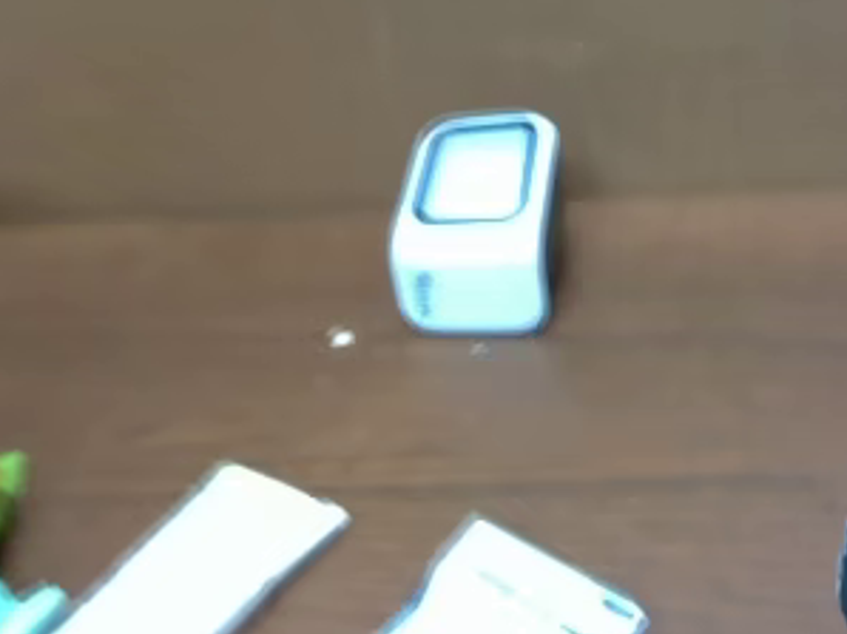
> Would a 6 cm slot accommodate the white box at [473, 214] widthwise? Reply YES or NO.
NO.
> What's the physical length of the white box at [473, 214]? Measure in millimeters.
144
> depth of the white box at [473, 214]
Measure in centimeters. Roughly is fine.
54
